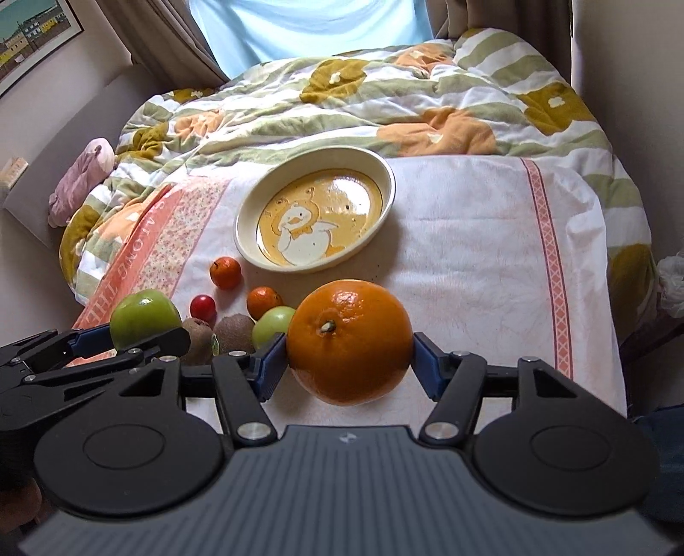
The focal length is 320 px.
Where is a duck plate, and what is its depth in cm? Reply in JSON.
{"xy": [387, 177], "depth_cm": 35.7}
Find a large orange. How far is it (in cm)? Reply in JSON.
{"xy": [350, 341], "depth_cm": 11.7}
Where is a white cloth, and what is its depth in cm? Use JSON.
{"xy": [470, 239], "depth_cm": 31.7}
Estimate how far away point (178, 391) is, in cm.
7.1
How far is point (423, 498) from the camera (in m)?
0.039
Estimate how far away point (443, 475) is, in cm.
4.3
